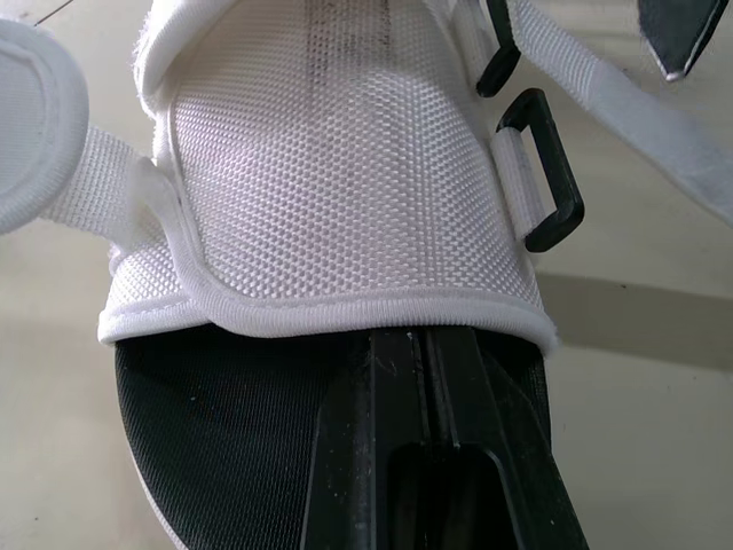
How far does the spot at pixel (614, 368) lie from the point of view of this shot in cm? around 12.5 centimetres
What distance is there between the spot at pixel (506, 386) and the spot at pixel (441, 38) in cm? around 8.1 centimetres
Checking: how far is the spot at pixel (614, 368) from the spot at pixel (313, 244) in cm? around 9.7 centimetres
whats closer to the camera the spot at pixel (136, 340) or the spot at pixel (433, 361) the spot at pixel (433, 361)
Find the depth of the spot at pixel (313, 244). I need it in cm. around 8.0 centimetres
Guess how far the spot at pixel (441, 38) is from the lens. I need it in cm. around 10.3 centimetres
Please compute the straight-line distance between the spot at pixel (433, 361) and the spot at pixel (136, 340). I need it in cm. around 7.1 centimetres
is the spot at pixel (506, 386) further away than 10 centimetres from cam
Write 1 for yes and 0 for no. 0
